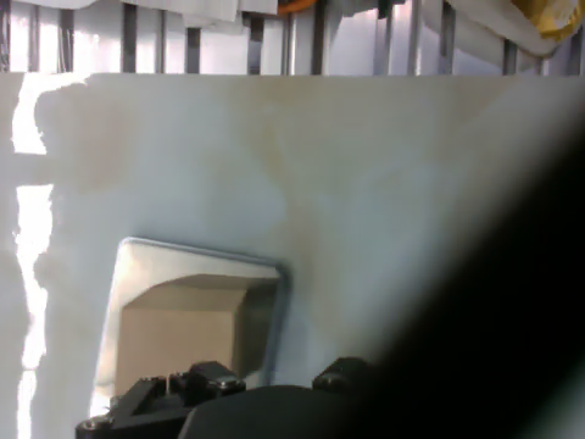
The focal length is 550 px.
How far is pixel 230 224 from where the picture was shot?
1.176 feet

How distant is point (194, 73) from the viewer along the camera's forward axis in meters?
0.35

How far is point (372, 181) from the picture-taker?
1.165ft

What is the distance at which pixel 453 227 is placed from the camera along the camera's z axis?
0.36 m

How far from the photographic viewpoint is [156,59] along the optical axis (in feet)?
1.16

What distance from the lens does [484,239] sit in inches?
14.04

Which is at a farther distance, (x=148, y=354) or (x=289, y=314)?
(x=289, y=314)

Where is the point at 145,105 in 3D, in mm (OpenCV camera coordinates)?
(-95, -73, 354)

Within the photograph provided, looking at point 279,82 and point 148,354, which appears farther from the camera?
point 279,82

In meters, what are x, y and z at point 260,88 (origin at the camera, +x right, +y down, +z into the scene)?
(-0.021, -0.084, 0.352)

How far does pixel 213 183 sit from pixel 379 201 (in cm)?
10.8

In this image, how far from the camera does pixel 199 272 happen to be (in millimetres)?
352

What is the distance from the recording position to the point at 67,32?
0.35m

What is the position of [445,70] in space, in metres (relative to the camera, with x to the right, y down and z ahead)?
(0.097, -0.095, 0.351)

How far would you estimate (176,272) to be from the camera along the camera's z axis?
1.157ft

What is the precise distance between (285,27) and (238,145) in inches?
3.19

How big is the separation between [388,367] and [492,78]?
197 millimetres

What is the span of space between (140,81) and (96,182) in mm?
71

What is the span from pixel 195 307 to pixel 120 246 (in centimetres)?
9.6

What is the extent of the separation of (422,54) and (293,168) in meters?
0.11

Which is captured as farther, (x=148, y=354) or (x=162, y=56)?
(x=162, y=56)
